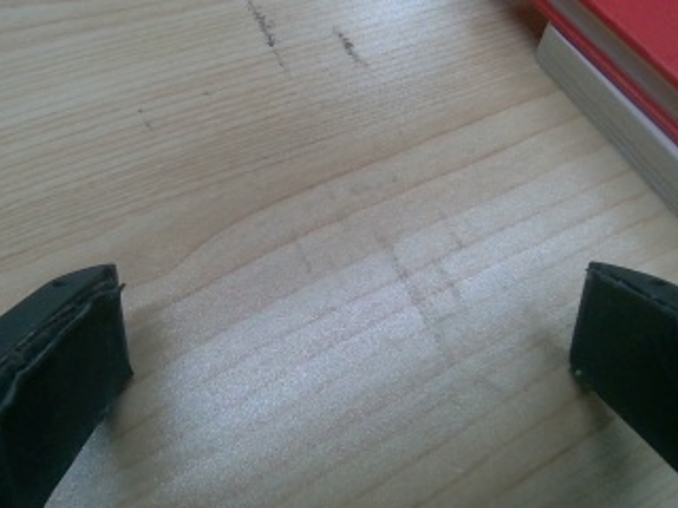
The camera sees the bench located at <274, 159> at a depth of 12 cm.
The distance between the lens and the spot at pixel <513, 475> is 9 cm.
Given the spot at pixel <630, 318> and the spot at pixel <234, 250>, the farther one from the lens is the spot at pixel <234, 250>.
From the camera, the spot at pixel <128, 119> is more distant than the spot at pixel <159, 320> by 2 cm.
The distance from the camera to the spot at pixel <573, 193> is 12 cm.
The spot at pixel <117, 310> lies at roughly 8 cm from the camera.
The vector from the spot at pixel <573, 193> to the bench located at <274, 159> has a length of 8 cm.
